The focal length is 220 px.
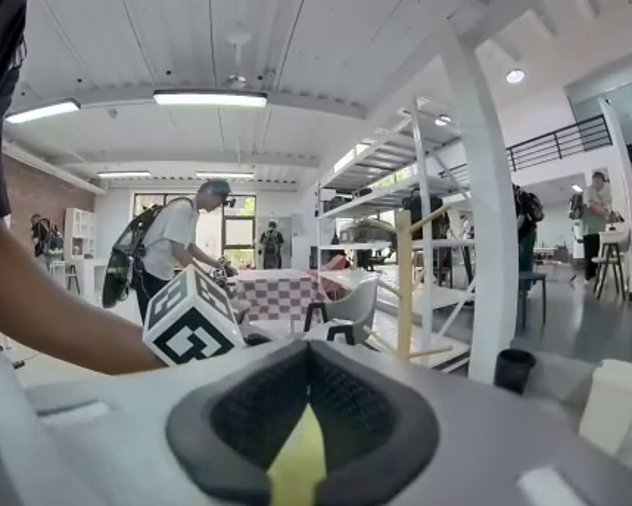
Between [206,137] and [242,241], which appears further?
[242,241]

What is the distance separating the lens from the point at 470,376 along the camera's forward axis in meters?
1.376

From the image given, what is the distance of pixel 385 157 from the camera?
2005 millimetres

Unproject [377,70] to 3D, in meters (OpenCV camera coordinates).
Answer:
(0.709, -2.016, 1.959)

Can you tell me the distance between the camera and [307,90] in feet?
7.627

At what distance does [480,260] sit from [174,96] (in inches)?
118.95

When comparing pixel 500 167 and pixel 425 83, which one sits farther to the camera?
pixel 425 83

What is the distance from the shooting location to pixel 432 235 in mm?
1339

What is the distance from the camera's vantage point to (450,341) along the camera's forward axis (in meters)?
1.737

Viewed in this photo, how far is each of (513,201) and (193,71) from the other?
3.213 meters

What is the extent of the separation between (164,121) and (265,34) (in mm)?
2169

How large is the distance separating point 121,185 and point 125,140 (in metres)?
1.880

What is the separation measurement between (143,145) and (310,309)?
415.6 centimetres

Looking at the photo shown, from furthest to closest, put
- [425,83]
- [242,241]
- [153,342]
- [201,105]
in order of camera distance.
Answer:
[242,241] > [201,105] > [425,83] > [153,342]

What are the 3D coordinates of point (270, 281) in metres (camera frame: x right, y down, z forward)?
(-0.379, 0.236, 1.833)

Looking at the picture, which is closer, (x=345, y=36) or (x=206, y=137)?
(x=345, y=36)

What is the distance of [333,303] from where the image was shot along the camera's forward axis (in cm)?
153.2

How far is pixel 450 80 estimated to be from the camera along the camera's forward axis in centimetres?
134.4

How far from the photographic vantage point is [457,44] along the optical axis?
116.9 cm

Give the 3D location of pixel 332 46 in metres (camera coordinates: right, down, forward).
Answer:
(0.171, -1.991, 1.634)

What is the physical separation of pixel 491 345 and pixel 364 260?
11.729 ft

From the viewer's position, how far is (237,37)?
1205 millimetres

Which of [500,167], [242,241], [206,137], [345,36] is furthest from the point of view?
[242,241]
